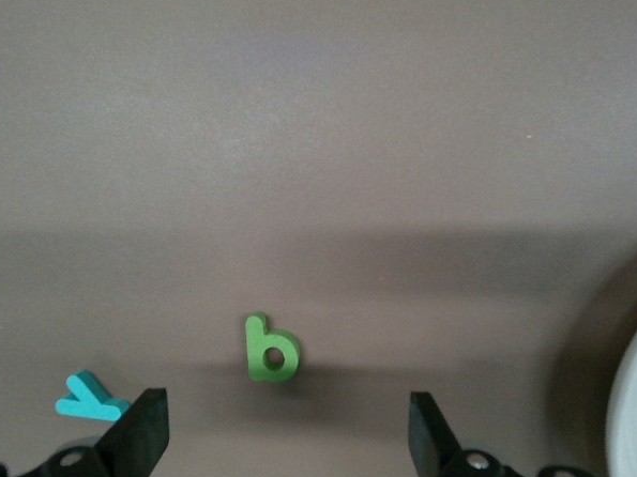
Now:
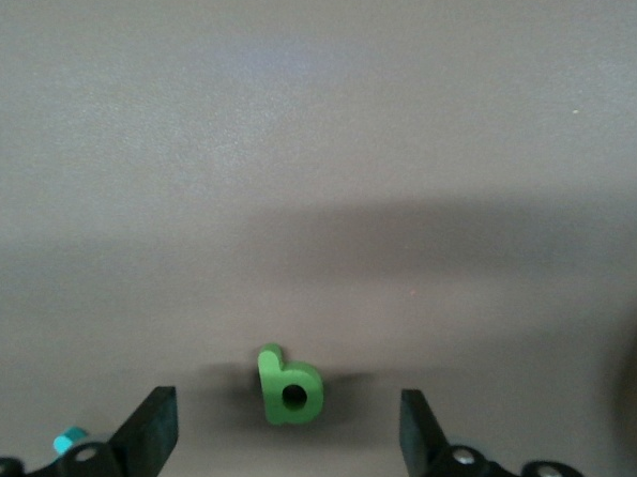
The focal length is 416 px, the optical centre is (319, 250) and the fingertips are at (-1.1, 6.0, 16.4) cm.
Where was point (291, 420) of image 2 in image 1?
[270, 379]
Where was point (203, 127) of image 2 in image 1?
[217, 123]
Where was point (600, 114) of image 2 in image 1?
[549, 141]
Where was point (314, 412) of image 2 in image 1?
[289, 373]
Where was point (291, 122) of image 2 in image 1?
[291, 125]
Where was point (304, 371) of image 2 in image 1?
[284, 337]
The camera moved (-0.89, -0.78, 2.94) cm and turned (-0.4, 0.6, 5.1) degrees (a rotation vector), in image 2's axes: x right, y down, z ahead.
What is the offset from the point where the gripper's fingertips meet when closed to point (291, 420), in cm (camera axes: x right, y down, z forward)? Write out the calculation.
Same point in image 1: (270, 379)
Lens distortion: small
With the camera's turn undone = (270, 379) rotated by (0.4, -0.6, -5.1) degrees = (277, 380)
Parallax in y = 380 − 420 = -40 px
Pixels from centre = 380 − 250 = 130 px
Depth = (focal length × move down − pixels from centre × move ahead) ÷ parallax = (416 × (-0.78) − 130 × 2.94) ÷ (-40) = (-324.48 − 382.2) ÷ (-40) = -706.68 ÷ (-40) = 17.7 cm
Right of the camera = (x − centre x) × depth ÷ focal length = (291 − 319) × 17.7 ÷ 416 = -1.2 cm
Down from the camera = (y − centre y) × depth ÷ focal length = (420 − 250) × 17.7 ÷ 416 = 7.2 cm
From the fingertips = (right, down, depth) − fingertips = (-1.2, 7.2, 17.7) − (-1.1, 6.0, 16.4) = (-0.1, 1.2, 1.3) cm
Between the fingers? maybe
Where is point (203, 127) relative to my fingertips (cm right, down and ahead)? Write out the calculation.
Same point in image 1: (217, 123)
Lens distortion: small
With the camera's turn undone = (217, 123) rotated by (0.4, -0.6, -5.1) degrees = (201, 129)
Parallax in x = 201 − 203 = -2 px, too small to triangulate
Depth by eye ≈ 15.9 cm
Right of the camera = (x − centre x) × depth ÷ focal length = (203 − 319) × 15.9 ÷ 416 = -4.4 cm
Down from the camera = (y − centre y) × depth ÷ focal length = (127 − 250) × 15.9 ÷ 416 = -4.7 cm
From the fingertips = (right, down, depth) − fingertips = (-4.4, -4.7, 15.9) − (-1.1, 6.0, 16.4) = (-3.3, -10.7, -0.5) cm
Between the fingers? no
